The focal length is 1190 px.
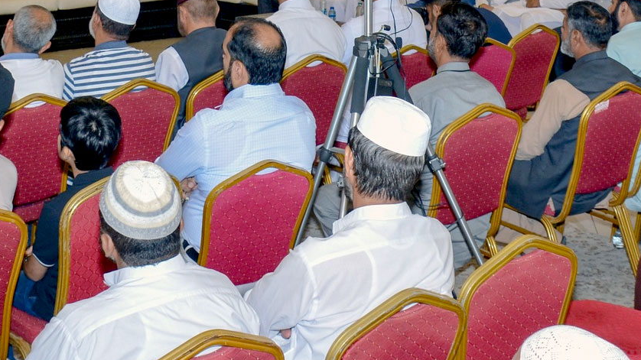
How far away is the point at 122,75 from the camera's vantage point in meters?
4.72

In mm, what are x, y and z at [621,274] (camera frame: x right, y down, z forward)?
(1181, 370, 4729)

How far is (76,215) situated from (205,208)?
38 centimetres

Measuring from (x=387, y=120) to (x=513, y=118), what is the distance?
1277 mm

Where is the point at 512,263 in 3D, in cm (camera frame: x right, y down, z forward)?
(42, 18, 264)

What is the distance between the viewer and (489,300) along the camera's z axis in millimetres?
2624

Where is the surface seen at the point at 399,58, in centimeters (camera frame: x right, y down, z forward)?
(34, -53, 514)

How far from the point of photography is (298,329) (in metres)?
2.60

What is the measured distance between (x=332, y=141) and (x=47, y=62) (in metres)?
1.20

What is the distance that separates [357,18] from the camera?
575 centimetres

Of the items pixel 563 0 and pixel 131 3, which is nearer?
pixel 131 3

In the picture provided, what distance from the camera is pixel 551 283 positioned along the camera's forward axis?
108 inches

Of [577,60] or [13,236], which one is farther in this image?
[577,60]

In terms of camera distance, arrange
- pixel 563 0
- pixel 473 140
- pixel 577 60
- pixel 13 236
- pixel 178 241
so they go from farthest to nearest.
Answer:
pixel 563 0 → pixel 577 60 → pixel 473 140 → pixel 13 236 → pixel 178 241

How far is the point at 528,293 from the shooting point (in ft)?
8.87

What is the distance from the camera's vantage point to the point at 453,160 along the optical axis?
151 inches

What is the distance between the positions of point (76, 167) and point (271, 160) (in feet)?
1.81

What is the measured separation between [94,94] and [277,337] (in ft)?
7.35

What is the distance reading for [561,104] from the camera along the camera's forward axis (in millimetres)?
4160

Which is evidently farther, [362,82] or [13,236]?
[362,82]

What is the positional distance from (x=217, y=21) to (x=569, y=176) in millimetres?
6322

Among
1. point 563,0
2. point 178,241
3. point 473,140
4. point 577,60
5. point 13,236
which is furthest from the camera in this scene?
point 563,0

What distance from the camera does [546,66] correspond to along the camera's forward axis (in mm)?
6063
